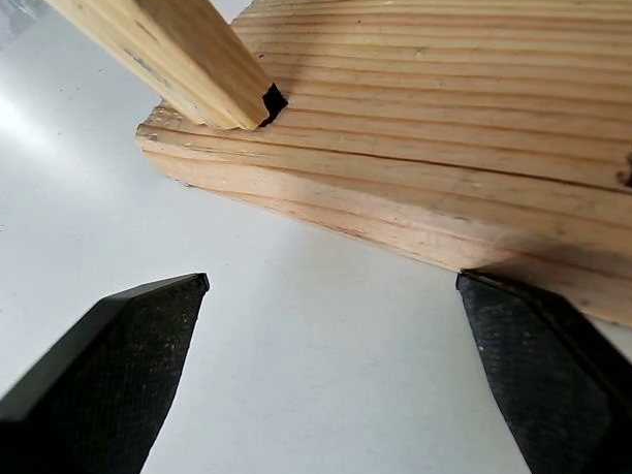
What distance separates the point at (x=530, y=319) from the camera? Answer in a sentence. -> From the viewpoint of this photo, the point at (x=530, y=319) is 2.4 inches away.
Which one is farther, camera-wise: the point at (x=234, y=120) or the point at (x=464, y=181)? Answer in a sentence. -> Between the point at (x=234, y=120) and the point at (x=464, y=181), the more distant from the lens is the point at (x=234, y=120).
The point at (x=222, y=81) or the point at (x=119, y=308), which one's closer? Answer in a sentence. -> Of the point at (x=119, y=308) and the point at (x=222, y=81), the lower depth value goes to the point at (x=119, y=308).
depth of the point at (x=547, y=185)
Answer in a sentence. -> The camera is separated from the point at (x=547, y=185) by 3.0 inches.
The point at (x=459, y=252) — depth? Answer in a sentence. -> Seen from the camera, the point at (x=459, y=252) lies at a depth of 3.5 inches.
